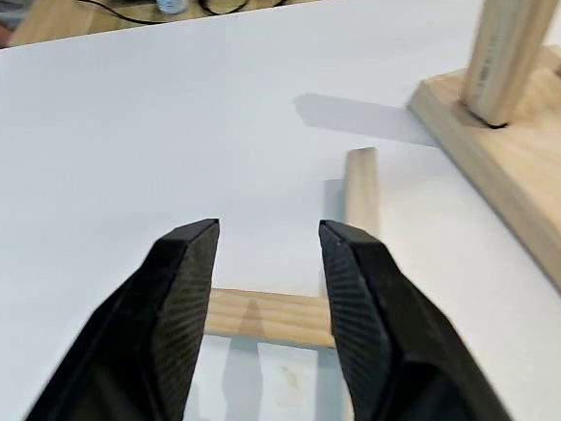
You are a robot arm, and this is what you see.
Q1. What's the range from the camera to the short crossbar seen at (267,318)?
a) 0.364m
b) 0.167m
A1. b

Q2. I'd like the distance from the camera to the spot at (141,147).
a) 0.124m
b) 0.257m
A2. b

Q3. What's the depth of the spot at (499,168) in this frame?
a) 0.200m
b) 0.578m
c) 0.340m
d) 0.982m
A3. a

Q4. What's the depth of the spot at (382,265) in this frame?
a) 0.101m
b) 0.068m
A4. b

Q5. Between the spot at (108,32) and the spot at (540,339), which is nearer the lens?
a) the spot at (540,339)
b) the spot at (108,32)
A5. a

Q6. Which is farther out, the spot at (462,159) or the spot at (260,402)?
a) the spot at (260,402)
b) the spot at (462,159)
A6. b

